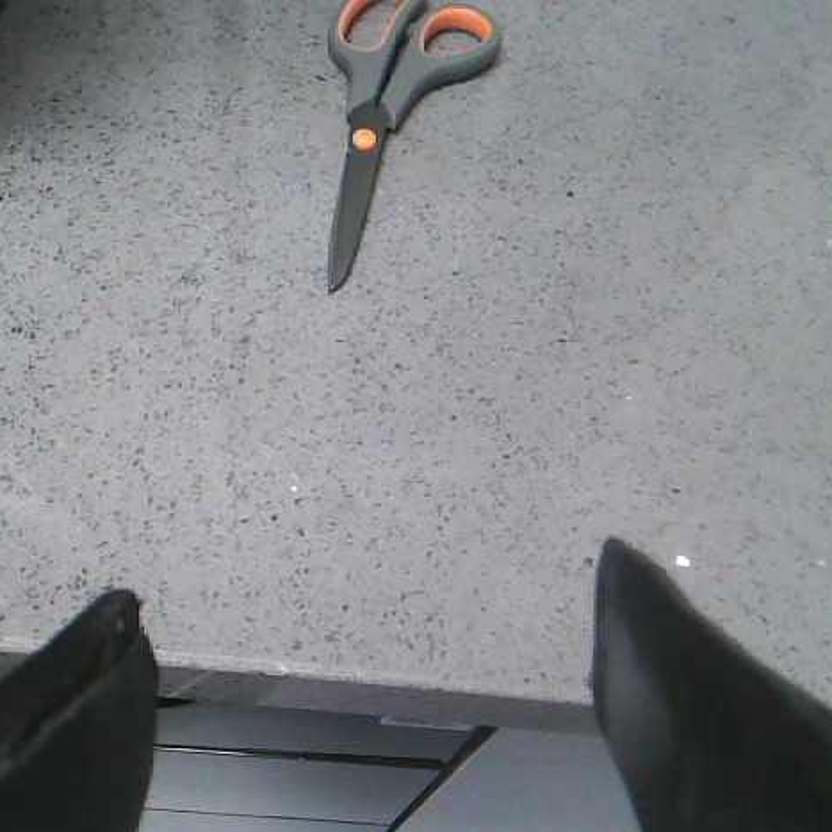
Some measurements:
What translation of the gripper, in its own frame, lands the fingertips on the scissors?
0.3 inches right / 2.9 inches up / 13.3 inches forward.

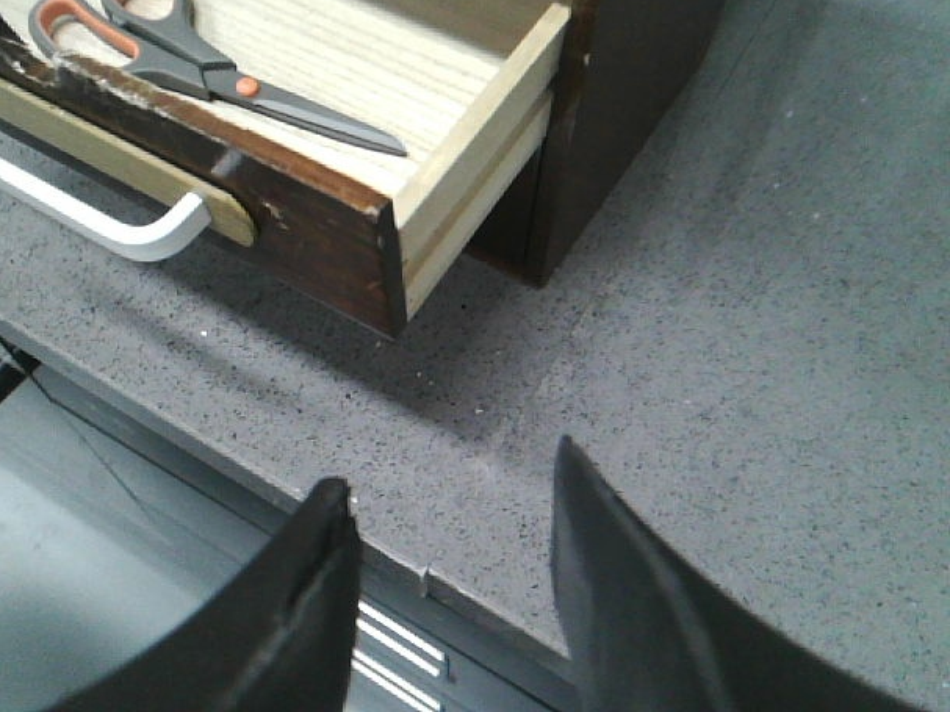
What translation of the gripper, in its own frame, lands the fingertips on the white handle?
4.1 inches left / 0.1 inches up / 6.5 inches forward.

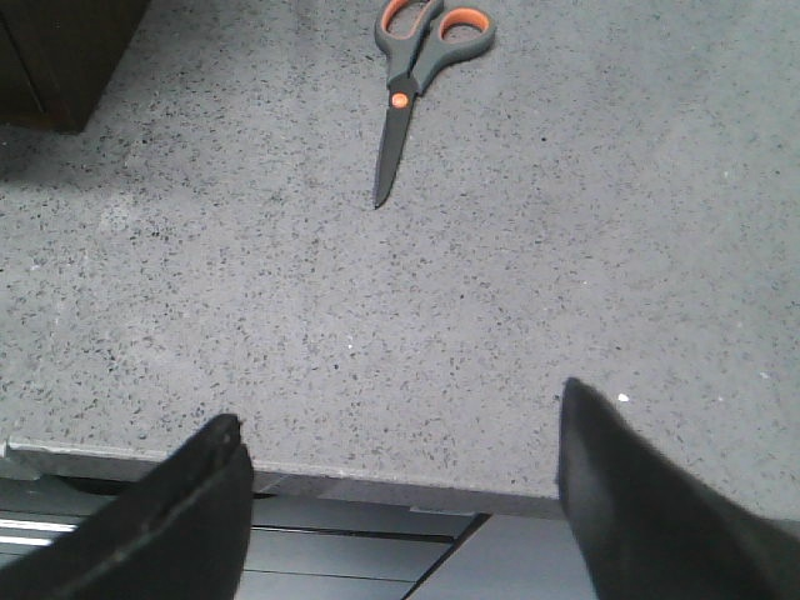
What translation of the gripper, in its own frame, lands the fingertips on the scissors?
0.4 inches right / 2.8 inches up / 13.2 inches forward.

